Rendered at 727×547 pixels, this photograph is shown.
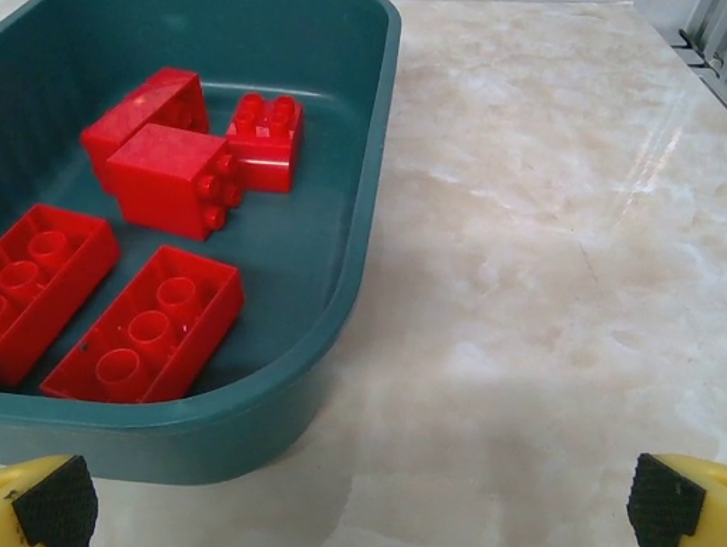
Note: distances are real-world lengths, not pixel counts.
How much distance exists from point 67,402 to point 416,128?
23.4 centimetres

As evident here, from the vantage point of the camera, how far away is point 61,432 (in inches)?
5.16

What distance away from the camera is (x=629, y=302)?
228mm

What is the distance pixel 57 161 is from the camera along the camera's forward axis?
9.72 inches

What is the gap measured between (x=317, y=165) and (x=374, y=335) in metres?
0.10

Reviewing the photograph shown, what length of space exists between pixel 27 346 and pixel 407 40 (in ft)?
0.99

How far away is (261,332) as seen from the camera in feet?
0.68

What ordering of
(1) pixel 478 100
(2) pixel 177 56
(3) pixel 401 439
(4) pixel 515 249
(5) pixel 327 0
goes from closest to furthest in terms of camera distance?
(3) pixel 401 439 < (4) pixel 515 249 < (5) pixel 327 0 < (2) pixel 177 56 < (1) pixel 478 100

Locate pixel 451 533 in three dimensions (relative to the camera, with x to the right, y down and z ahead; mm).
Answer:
(26, 77, 165)

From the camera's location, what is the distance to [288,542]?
0.16 metres

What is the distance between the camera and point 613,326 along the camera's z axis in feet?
0.72

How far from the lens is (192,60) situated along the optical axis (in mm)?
301

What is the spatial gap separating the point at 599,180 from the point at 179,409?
24.1cm

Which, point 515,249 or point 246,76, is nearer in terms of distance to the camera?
point 515,249

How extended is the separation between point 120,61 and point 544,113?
0.771 ft

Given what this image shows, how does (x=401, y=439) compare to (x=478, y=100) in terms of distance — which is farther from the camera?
(x=478, y=100)

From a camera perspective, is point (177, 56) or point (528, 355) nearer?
point (528, 355)

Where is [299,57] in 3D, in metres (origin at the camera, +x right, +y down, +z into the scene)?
(-0.034, -0.114, 0.295)

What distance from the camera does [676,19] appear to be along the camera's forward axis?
445mm

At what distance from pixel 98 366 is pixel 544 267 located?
0.576ft

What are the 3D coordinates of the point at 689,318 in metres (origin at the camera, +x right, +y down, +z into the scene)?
(0.131, 0.018, 0.223)

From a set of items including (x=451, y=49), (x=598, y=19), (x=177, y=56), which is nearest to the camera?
(x=177, y=56)

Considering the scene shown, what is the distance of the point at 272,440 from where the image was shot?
16.1cm
